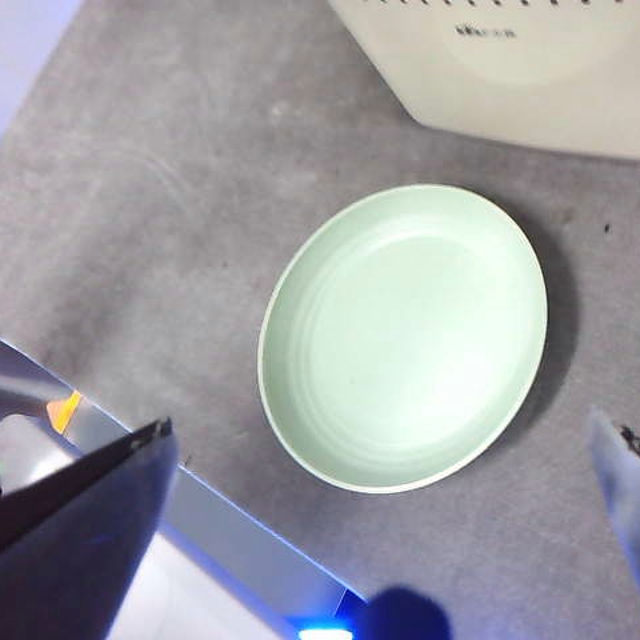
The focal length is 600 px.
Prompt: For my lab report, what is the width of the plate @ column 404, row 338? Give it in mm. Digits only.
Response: 197

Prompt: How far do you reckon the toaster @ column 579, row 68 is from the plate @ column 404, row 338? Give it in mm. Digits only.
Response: 184

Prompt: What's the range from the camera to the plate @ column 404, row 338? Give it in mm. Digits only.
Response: 387

